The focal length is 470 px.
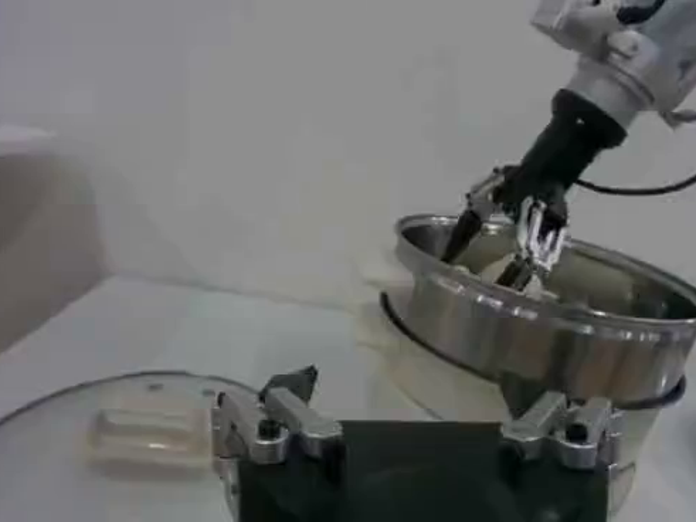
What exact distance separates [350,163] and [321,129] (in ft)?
0.216

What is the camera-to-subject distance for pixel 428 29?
64.0 cm

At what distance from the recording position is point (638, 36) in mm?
321

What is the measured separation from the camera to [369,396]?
566mm

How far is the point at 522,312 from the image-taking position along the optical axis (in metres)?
0.314

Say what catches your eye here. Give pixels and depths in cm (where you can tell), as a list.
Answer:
- steamer [546,326]: 31.0 cm
- cover [78,426]

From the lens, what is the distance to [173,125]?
70.8 cm

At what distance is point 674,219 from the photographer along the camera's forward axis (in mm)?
715

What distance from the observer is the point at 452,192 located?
0.718 meters

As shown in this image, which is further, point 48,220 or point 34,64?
point 48,220

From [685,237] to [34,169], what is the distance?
103.3cm

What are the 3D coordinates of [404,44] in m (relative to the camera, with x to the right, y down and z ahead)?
(0.081, -0.303, 0.649)

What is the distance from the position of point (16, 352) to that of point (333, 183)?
44.9cm

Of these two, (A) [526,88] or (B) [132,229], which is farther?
(B) [132,229]

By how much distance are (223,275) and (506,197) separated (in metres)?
0.519

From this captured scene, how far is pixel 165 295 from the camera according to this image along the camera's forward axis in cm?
74.5

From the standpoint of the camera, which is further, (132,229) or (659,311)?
(132,229)

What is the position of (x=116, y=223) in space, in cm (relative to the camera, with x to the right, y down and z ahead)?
(-36.1, -5.9, 76.7)
